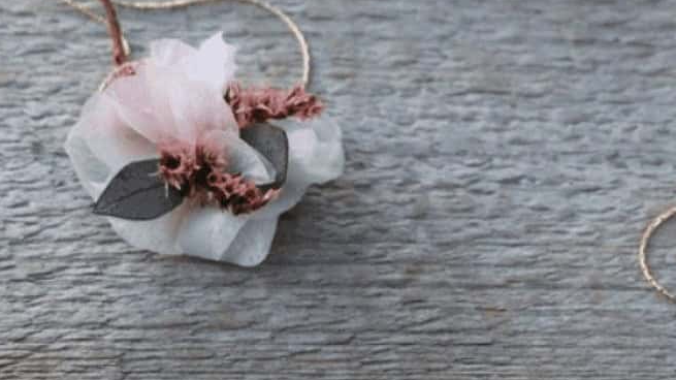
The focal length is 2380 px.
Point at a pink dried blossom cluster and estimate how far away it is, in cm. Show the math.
Location: (210, 179)
Edge pixels: (161, 154), (263, 206)
Size in the image = √((263 − 161)² + (206 − 154)²) = 114 px
True size ≈ 1.8 cm
Distance from the camera = focal length × true size / size in the image = 2380 × 1.8 / 114 = 37.6 cm
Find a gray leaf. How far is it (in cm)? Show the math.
Location: (138, 193)
Edge pixels: (95, 201), (178, 190)
Size in the image = √((178 − 95)² + (201 − 190)²) = 84 px
True size ≈ 1.3 cm
Distance from the camera = focal length × true size / size in the image = 2380 × 1.3 / 84 = 36.8 cm
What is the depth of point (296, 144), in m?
0.371
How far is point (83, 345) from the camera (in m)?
0.369
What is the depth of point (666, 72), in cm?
39.5
